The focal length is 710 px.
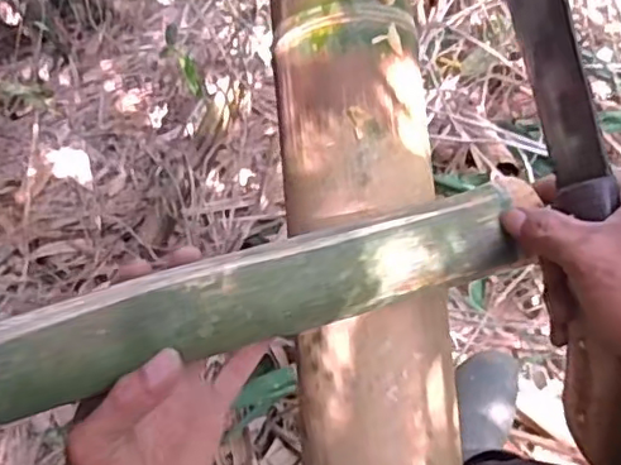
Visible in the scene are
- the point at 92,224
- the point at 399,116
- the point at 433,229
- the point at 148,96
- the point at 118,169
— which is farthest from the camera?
the point at 148,96

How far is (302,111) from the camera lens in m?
0.45

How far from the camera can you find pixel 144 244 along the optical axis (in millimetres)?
1682

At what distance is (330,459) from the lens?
422mm

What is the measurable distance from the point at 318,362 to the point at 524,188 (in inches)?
6.25

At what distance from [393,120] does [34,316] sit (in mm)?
236

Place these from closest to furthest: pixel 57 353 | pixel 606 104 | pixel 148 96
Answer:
pixel 57 353 < pixel 606 104 < pixel 148 96

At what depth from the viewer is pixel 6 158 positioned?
95.29 inches

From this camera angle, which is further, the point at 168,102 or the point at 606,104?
the point at 168,102

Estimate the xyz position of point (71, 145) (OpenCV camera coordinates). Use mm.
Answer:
(-820, -297, 2441)

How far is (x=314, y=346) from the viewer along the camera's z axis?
43.6 centimetres

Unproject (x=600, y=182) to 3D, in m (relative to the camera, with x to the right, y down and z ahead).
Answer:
(0.147, -0.025, 0.358)

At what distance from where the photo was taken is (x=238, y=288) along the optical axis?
35.1 cm

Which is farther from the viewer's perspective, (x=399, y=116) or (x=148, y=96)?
(x=148, y=96)

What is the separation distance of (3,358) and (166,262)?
1329mm

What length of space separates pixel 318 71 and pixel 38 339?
227 millimetres

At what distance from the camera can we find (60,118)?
8.642ft

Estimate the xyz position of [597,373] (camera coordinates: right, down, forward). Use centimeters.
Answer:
(14.4, 7.1, 35.5)

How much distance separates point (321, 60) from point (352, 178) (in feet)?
0.25

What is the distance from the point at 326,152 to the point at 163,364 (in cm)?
17.0

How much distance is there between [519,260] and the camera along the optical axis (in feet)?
1.28

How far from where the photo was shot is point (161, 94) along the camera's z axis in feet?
8.43

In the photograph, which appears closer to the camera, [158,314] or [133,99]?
[158,314]
